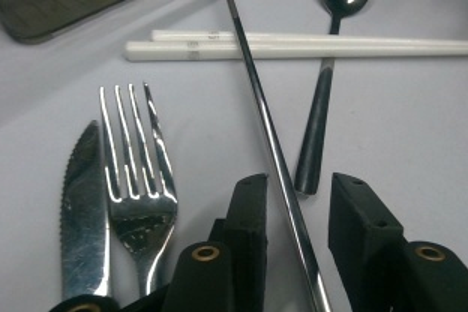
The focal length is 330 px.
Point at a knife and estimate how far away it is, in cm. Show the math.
Position in the image: (84, 218)
Endpoints: (60, 209), (107, 209)
Span in the image = 107 - 60 = 47 px
Physical span ≈ 1.6 cm
Distance from the camera = focal length * physical span / span in the image = 330 * 1.6 / 47 = 11.2 cm
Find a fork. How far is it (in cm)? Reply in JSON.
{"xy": [140, 195], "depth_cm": 12.2}
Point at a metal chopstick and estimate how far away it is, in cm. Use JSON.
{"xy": [275, 150], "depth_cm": 14.3}
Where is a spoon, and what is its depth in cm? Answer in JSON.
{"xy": [317, 135], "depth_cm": 15.1}
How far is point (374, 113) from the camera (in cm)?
16.8
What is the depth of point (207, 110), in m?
0.15
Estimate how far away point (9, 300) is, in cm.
10.2
